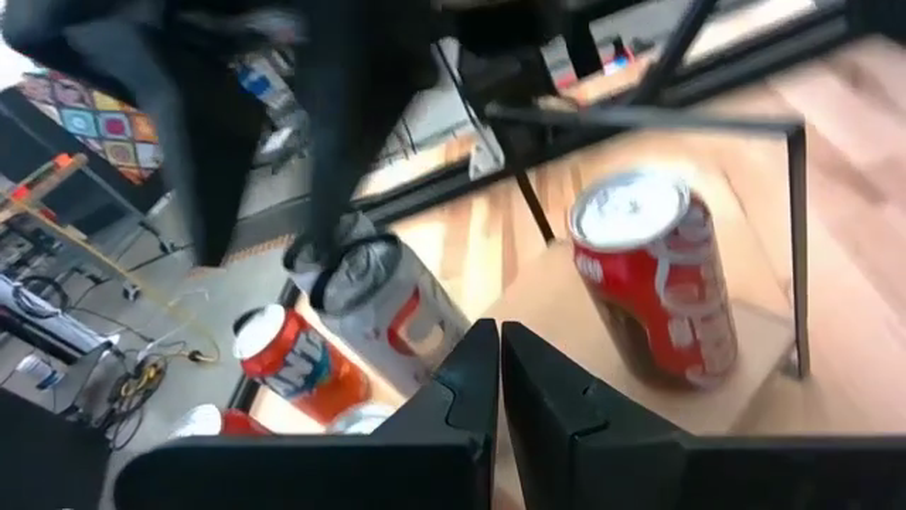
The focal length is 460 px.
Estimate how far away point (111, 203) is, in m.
3.850
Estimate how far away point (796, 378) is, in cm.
27.9
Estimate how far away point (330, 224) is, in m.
0.138
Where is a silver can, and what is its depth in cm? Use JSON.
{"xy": [378, 299], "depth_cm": 20.8}
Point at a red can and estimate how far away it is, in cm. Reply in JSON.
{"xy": [205, 420], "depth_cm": 25.7}
